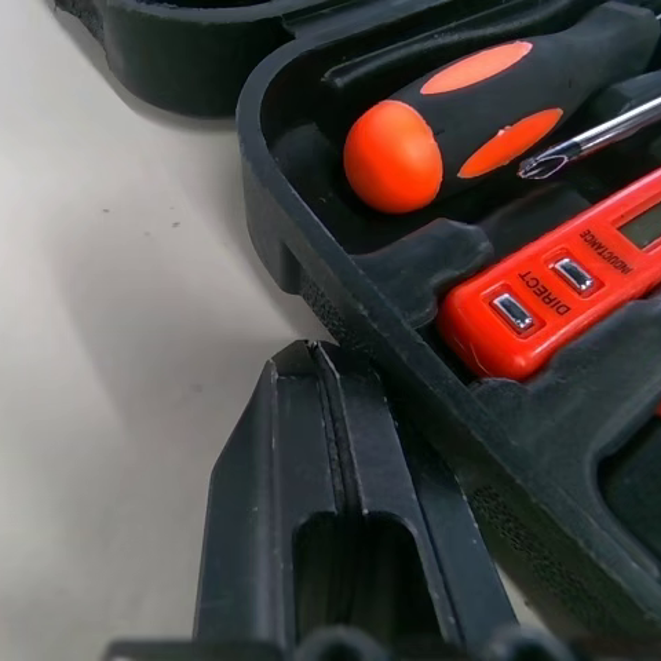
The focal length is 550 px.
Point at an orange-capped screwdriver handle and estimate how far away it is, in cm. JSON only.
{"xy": [477, 103], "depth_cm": 11.0}
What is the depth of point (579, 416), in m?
0.085
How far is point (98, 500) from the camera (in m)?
0.089
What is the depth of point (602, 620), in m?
0.066
